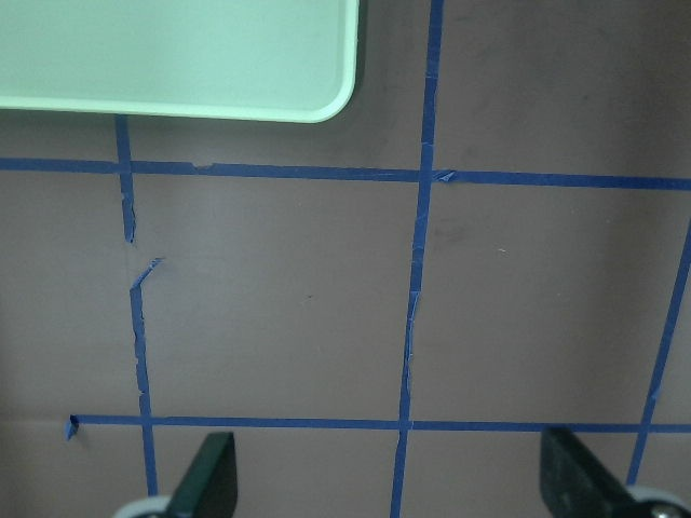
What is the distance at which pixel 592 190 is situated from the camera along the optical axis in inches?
16.43

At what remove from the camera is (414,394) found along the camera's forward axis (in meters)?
0.469

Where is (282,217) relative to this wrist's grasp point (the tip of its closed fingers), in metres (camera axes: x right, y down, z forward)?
(-0.066, -0.094, 0.257)

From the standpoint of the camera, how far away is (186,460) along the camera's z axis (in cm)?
48.4

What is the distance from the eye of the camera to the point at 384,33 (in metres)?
0.378

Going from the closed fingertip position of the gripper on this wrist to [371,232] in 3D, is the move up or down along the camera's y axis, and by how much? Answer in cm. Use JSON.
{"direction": "up", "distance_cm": 8.2}

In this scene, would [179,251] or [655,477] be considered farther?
[655,477]

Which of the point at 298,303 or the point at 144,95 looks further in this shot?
the point at 298,303

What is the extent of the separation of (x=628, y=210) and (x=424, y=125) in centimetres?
19.0

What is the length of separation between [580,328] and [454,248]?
0.466 feet

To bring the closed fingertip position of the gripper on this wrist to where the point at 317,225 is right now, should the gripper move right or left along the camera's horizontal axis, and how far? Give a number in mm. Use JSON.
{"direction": "left", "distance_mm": 37}

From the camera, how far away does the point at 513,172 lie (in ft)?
1.349

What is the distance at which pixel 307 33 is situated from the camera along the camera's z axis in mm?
375

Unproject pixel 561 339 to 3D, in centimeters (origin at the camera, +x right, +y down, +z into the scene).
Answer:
(19.6, 7.2, 45.7)

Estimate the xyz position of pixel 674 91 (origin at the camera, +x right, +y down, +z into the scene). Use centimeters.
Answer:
(25.9, -13.5, 39.5)

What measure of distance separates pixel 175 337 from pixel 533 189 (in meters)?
0.334

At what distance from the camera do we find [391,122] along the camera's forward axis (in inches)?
15.63

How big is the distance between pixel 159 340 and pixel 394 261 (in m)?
0.220

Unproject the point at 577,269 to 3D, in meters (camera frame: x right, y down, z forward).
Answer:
(0.201, 0.007, 0.437)

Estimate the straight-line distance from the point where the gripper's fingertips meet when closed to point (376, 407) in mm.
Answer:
323

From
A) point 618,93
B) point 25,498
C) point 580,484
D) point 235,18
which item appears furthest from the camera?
point 25,498

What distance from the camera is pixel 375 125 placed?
1.304ft

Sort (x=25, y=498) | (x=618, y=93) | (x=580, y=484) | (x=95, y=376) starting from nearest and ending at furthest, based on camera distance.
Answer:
(x=580, y=484) → (x=618, y=93) → (x=95, y=376) → (x=25, y=498)

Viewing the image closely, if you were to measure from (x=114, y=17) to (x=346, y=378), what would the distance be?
348 millimetres

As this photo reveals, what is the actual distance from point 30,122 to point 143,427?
28.4 centimetres

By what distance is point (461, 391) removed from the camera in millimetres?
470
